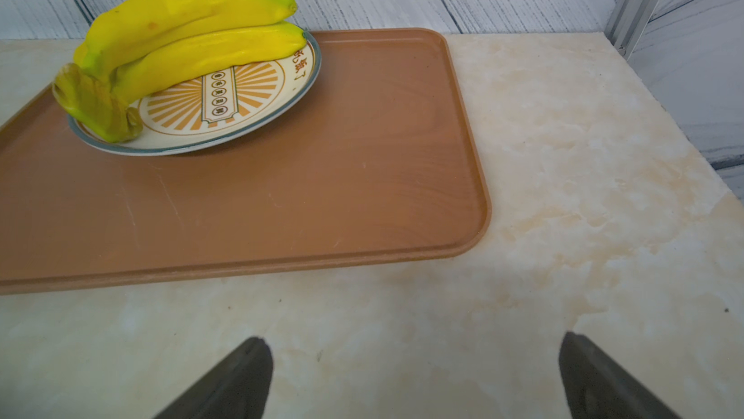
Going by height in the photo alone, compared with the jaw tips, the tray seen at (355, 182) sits higher.
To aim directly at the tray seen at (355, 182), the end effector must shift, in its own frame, down.
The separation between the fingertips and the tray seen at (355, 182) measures 0.143 m.
